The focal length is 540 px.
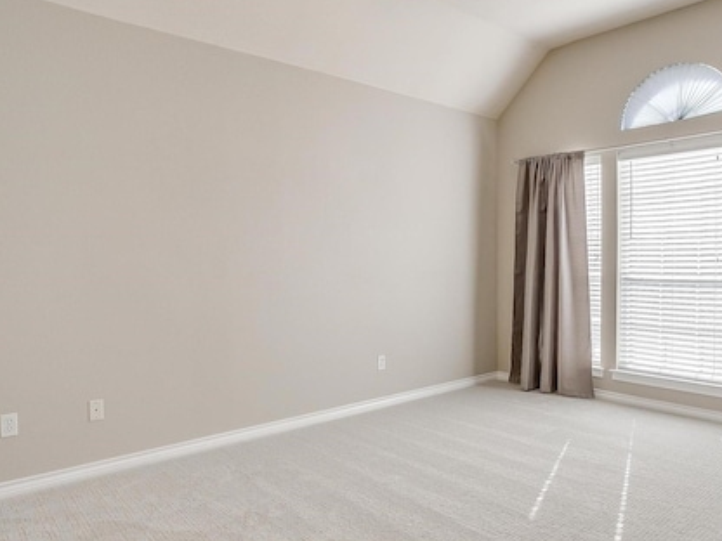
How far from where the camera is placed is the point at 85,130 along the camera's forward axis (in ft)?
10.6

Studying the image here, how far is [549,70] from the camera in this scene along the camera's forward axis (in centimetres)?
485

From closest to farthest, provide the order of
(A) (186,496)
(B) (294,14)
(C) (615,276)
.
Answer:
(A) (186,496), (B) (294,14), (C) (615,276)

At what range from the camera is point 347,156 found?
4310mm

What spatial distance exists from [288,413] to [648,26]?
414cm

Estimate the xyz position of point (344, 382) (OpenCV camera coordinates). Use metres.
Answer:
(-0.11, 0.89, 4.31)

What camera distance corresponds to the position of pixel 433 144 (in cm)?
488

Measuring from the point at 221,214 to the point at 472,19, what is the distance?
2477 millimetres

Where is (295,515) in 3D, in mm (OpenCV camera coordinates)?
(-296, 1161, 2589)

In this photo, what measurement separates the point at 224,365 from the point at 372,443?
3.66 feet

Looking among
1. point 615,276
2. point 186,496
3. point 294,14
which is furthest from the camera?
point 615,276

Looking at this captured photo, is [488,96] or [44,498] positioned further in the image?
[488,96]

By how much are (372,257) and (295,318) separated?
85cm

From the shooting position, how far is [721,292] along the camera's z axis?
3.74 meters

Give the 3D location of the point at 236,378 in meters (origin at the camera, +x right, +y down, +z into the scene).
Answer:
(-0.82, 0.74, 3.78)

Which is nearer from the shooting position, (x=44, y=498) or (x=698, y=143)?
(x=44, y=498)

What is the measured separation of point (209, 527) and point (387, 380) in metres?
2.27

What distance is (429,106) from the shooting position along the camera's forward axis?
4842mm

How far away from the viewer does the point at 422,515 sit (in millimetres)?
2516

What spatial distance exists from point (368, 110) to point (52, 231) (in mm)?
2424

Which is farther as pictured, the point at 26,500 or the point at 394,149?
the point at 394,149

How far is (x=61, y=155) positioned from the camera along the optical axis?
10.4ft

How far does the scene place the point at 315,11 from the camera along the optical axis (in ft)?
12.2
